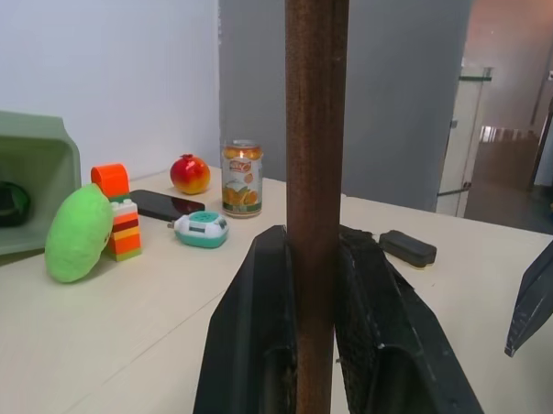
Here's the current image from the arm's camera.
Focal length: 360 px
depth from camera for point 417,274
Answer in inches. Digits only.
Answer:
16.6
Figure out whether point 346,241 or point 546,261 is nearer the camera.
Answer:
point 346,241
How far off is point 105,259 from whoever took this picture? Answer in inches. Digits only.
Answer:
16.3
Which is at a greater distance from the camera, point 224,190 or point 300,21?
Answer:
point 224,190
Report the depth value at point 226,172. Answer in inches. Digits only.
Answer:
21.2
